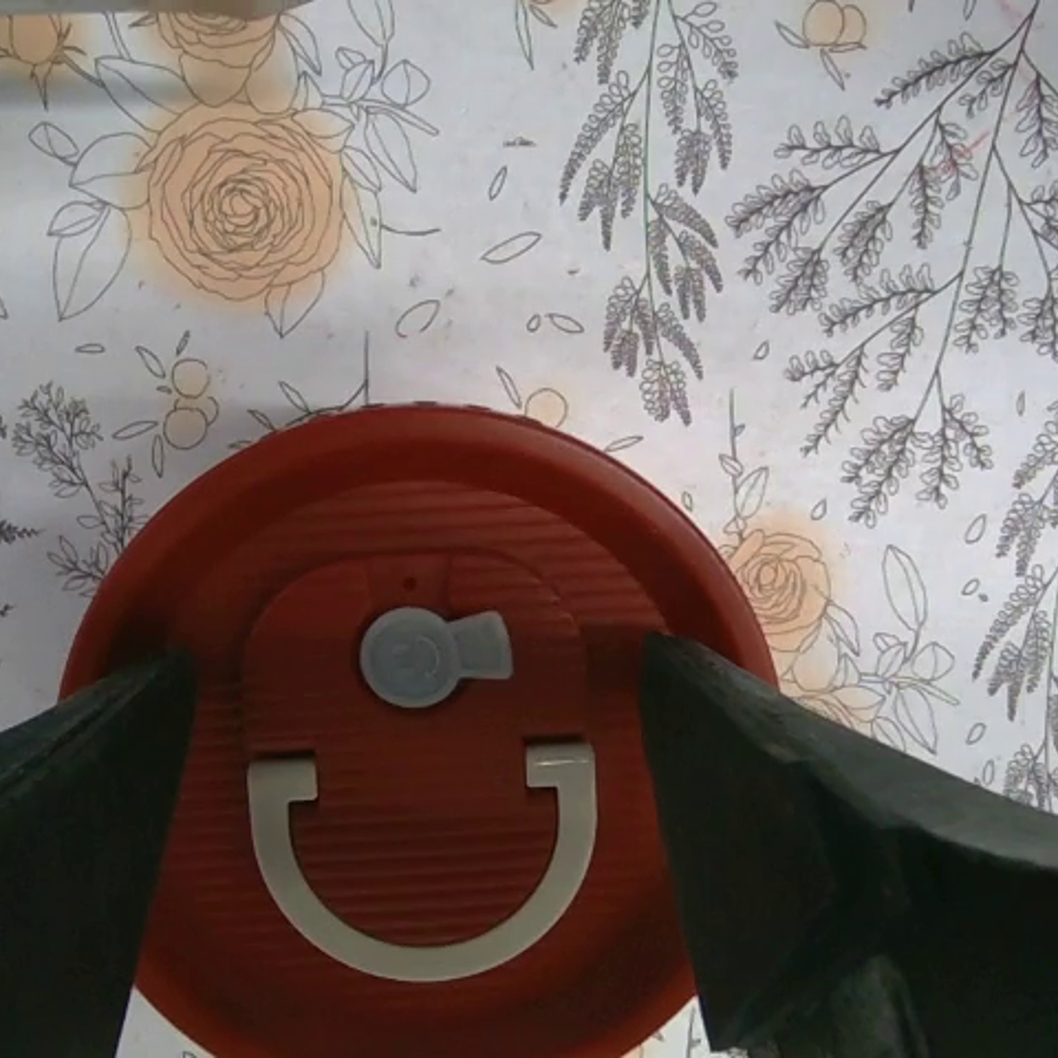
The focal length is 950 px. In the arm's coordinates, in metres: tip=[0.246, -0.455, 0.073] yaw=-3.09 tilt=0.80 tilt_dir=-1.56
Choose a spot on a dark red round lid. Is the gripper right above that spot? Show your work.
Dark red round lid: at (411, 574)
Where the gripper would land: (418, 658)
Error right in the image ≈ -0.001 m
Error up in the image ≈ 0.013 m
Image right, in the arm's axes = (cos(yaw), sin(yaw)) = (cos(-3.09), sin(-3.09)) = (-0.999, -0.052)
Image up, in the arm's axes = (-sin(yaw), cos(yaw)) = (0.052, -0.999)
Move = error right · image right + error up · image up = -0.001 · (-0.999, -0.052) + 0.013 · (0.052, -0.999) = (0.002, -0.013) m
New position = tip + move = (0.246, -0.455) + (0.002, -0.013) = (0.248, -0.468) m
Distance to move = √(0.002² + (-0.013)²) = 0.013 m
Lined up (within 0.02 m)? 0.013 < 0.02, so yes
